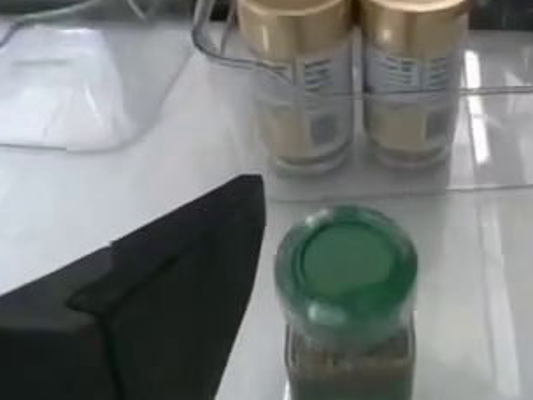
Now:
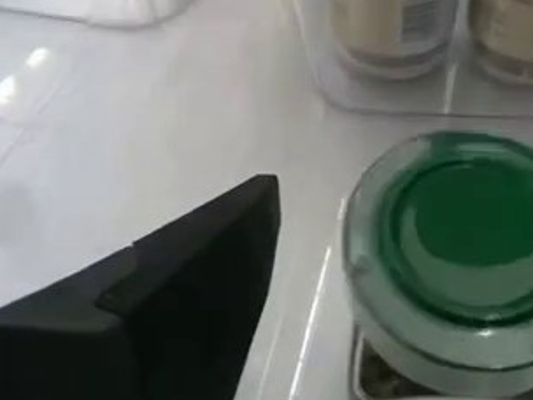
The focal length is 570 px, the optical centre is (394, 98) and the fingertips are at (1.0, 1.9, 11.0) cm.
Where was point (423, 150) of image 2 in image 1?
[320, 218]
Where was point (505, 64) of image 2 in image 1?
[395, 154]
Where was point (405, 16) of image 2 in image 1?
[313, 128]
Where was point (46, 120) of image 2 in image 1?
[32, 230]
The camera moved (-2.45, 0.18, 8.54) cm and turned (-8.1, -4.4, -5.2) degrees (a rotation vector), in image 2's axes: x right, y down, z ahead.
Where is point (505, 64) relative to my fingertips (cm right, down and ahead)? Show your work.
Same point in image 1: (395, 154)
Lens distortion: small
Corrected for the turn = (395, 154) rotated by (8.1, 4.4, 5.2) degrees = (437, 75)
Shift in x = 437 - 505 = -68 px
Pixels from centre = 437 - 394 = 43 px
Depth = (focal length * move right - pixels from centre * move ahead) / shift = (570 * (-2.45) - 43 * 8.54) / (-68) = (-1396.5 - 367.22) / (-68) = -1763.72 / (-68) = 25.9 cm
Right of the camera = (x - centre x) * depth / focal length = (505 - 394) * 25.9 / 570 = 5.0 cm
Down from the camera = (y - centre y) * depth / focal length = (64 - 98) * 25.9 / 570 = -1.5 cm
From the fingertips = (right, down, depth) - fingertips = (5.0, -1.5, 25.9) - (1.0, 1.9, 11.0) = (4.0, -3.4, 14.9) cm
Between the fingers? no
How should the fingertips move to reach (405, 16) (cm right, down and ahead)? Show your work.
Same point in image 1: (313, 128)
Lens distortion: small
Corrected for the turn = (313, 128) rotated by (8.1, 4.4, 5.2) degrees = (358, 42)
Shift in x = 358 - 405 = -47 px
Pixels from centre = 358 - 394 = -36 px
Depth = (focal length * move right - pixels from centre * move ahead) / shift = (570 * (-2.45) - (-36) * 8.54) / (-47) = (-1396.5 - (-307.44)) / (-47) = -1089.06 / (-47) = 23.2 cm
Right of the camera = (x - centre x) * depth / focal length = (405 - 394) * 23.2 / 570 = 0.4 cm
Down from the camera = (y - centre y) * depth / focal length = (16 - 98) * 23.2 / 570 = -3.3 cm
From the fingertips = (right, down, depth) - fingertips = (0.4, -3.3, 23.2) - (1.0, 1.9, 11.0) = (-0.6, -5.2, 12.2) cm
Between the fingers? no
